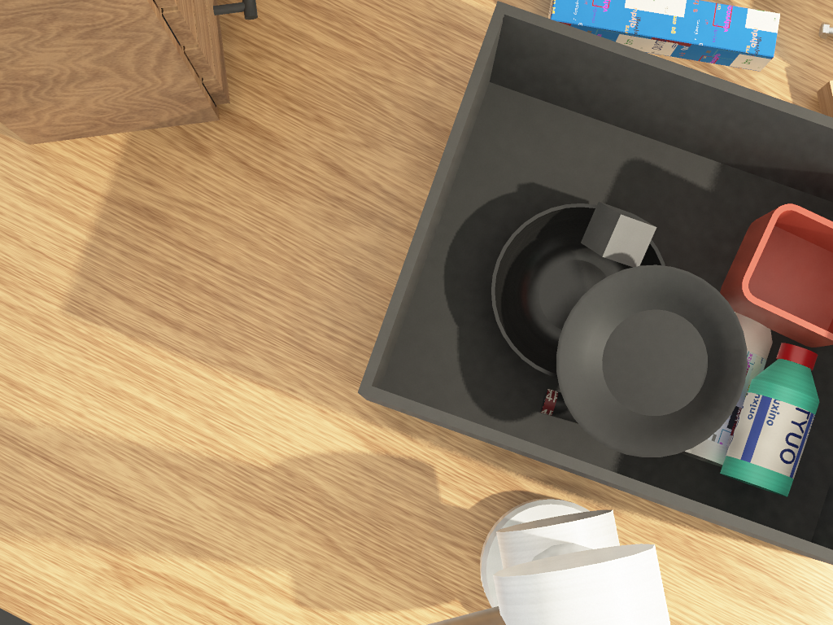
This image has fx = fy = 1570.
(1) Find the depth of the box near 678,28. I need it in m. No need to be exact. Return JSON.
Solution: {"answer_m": 1.3}
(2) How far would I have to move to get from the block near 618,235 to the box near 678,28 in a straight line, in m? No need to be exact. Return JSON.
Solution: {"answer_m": 0.2}
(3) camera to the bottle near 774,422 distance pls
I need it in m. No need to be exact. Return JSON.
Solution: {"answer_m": 1.2}
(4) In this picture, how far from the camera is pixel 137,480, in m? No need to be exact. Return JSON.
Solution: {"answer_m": 1.3}
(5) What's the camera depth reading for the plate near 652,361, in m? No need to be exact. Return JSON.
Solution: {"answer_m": 1.2}
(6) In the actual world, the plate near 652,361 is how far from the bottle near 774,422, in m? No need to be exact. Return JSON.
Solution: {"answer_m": 0.1}
